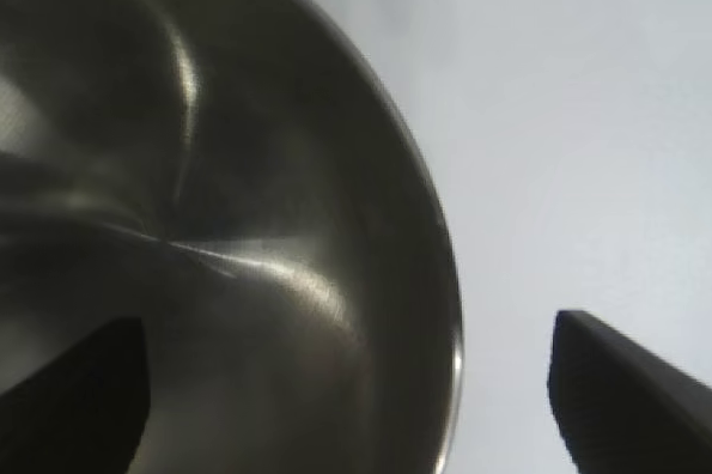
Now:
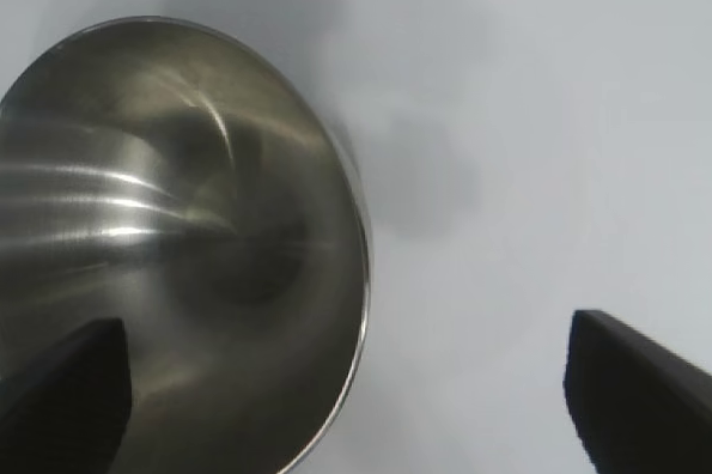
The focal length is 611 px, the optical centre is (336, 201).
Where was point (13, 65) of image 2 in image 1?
out of view
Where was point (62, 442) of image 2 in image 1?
on the gripper
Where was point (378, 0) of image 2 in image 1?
out of view
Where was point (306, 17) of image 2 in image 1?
out of view
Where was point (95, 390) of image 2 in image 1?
on the gripper
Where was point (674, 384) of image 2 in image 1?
on the gripper
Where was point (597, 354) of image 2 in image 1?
on the gripper
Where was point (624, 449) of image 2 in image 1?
on the gripper
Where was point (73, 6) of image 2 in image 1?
out of view
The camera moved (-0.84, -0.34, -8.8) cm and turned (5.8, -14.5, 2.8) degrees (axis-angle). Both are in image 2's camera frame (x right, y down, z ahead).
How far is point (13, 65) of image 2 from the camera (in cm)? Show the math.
Same point in image 1: out of view, so can't triangulate
Depth by eye ~ 35.0 cm
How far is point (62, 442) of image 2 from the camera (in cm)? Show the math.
Same point in image 1: it moves with the camera, so can't triangulate
Depth by eye ~ 9.6 cm
